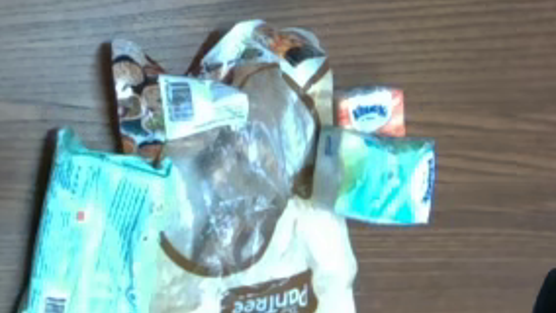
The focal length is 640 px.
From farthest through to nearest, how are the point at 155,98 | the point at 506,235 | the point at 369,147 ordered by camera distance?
1. the point at 506,235
2. the point at 369,147
3. the point at 155,98

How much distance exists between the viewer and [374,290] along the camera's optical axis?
1.573 feet

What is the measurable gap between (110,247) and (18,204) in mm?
60

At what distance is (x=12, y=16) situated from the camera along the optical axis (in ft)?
1.128

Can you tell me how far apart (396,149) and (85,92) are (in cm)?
19.1

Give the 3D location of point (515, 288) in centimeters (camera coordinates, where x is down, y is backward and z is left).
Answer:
(9.7, -53.9, -17.4)

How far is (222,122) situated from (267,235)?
0.257 ft

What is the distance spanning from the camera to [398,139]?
0.423 m

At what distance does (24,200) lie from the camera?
0.358m

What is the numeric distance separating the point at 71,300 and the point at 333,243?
0.177m

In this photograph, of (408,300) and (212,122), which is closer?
(212,122)

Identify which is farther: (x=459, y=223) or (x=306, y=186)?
(x=459, y=223)

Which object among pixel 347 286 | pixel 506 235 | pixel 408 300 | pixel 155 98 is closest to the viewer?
pixel 155 98

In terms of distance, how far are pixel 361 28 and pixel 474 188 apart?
0.151 metres

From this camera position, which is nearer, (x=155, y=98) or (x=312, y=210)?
(x=155, y=98)

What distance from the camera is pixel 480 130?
51.1 cm

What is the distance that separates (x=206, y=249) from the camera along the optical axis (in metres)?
0.391

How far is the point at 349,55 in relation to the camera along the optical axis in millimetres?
453

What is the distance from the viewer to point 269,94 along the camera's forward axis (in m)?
0.389

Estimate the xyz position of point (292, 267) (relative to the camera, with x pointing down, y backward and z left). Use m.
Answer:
(0.067, -0.412, -0.007)

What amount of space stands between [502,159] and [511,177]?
17 millimetres

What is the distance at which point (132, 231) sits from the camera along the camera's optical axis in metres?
0.361

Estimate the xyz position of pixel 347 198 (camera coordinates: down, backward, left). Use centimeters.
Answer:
(2.4, -39.8, -3.9)
